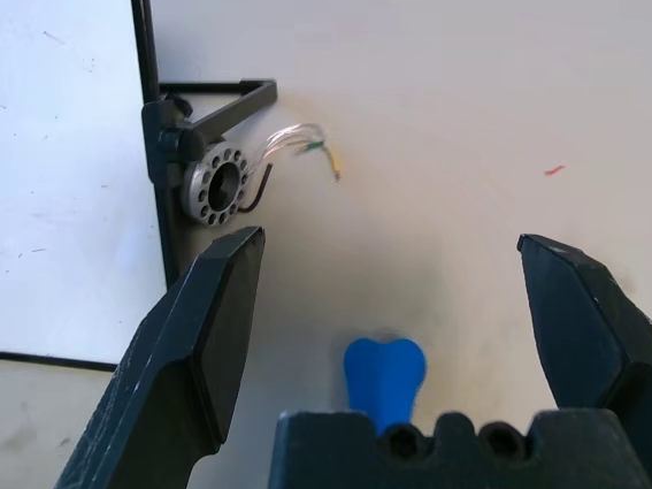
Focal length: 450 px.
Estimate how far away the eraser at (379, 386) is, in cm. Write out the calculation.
True size ≈ 2.8 cm
Endpoints: (346, 386), (420, 386)
Size in the image = 420 − 346 = 74 px
Depth = focal length × true size ÷ size in the image = 450 × 2.8 ÷ 74 = 17.0 cm
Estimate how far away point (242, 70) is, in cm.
25.6
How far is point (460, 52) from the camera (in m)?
0.24
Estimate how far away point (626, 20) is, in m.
0.23
